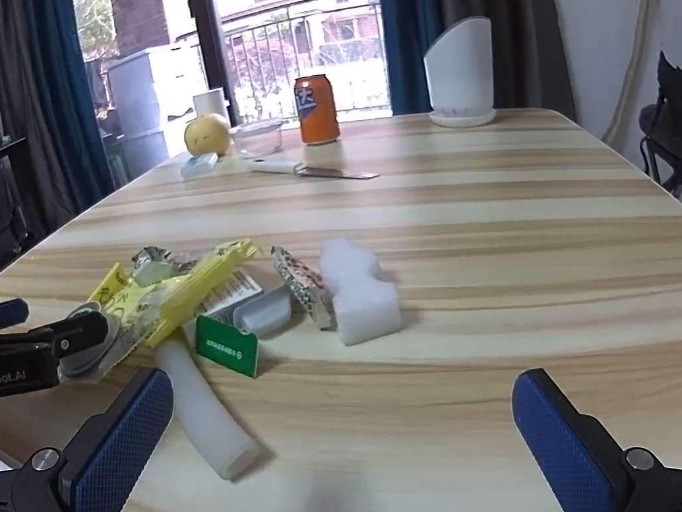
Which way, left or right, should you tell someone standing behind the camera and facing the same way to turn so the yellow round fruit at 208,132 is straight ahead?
Left

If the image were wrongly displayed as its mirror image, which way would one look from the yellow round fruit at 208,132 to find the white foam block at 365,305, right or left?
Left

